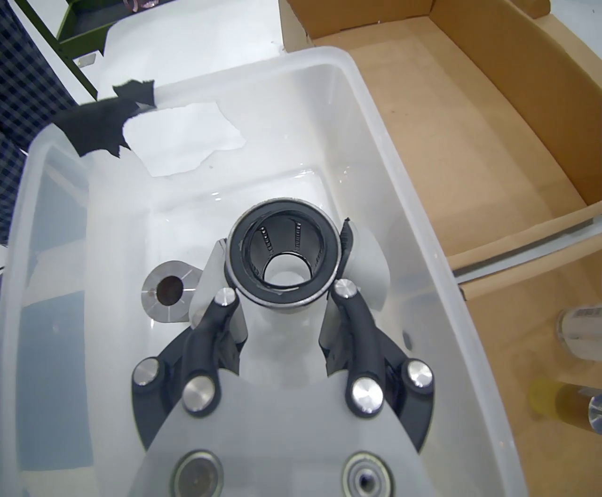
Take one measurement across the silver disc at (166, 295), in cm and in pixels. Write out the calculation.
True size ~ 3.7 cm
Opposite edges: (159, 322), (177, 260)
Size in pixels = sqrt((177 - 159)**2 + (322 - 260)**2) = 65 px
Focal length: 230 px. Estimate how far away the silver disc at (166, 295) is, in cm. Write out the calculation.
Depth = focal length * true size / size in pixels = 230 * 3.7 / 65 = 13.1 cm
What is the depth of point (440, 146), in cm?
20.6
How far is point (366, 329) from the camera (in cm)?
7.5
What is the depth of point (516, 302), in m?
0.157
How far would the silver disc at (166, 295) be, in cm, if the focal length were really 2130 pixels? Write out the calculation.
Depth = focal length * true size / size in pixels = 2130 * 3.7 / 65 = 121.2 cm
